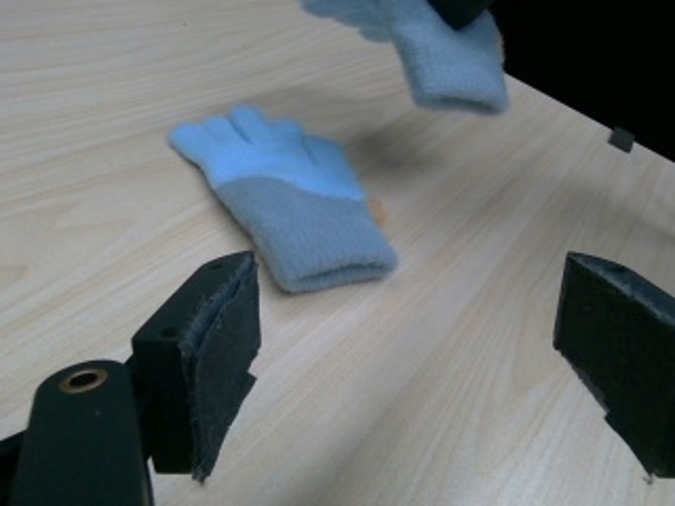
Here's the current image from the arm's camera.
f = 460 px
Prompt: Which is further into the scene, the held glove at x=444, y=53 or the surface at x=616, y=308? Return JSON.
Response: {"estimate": "held glove at x=444, y=53"}

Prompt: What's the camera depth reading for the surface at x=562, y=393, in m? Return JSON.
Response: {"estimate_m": 0.185}

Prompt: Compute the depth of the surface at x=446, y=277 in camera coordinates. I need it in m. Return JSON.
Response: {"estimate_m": 0.221}

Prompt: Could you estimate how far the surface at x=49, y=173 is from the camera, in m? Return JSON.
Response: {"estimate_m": 0.208}

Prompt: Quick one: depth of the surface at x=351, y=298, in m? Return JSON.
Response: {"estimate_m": 0.197}

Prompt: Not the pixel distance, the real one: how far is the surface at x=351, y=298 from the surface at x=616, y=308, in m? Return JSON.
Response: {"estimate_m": 0.127}

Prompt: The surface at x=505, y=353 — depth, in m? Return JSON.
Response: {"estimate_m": 0.194}

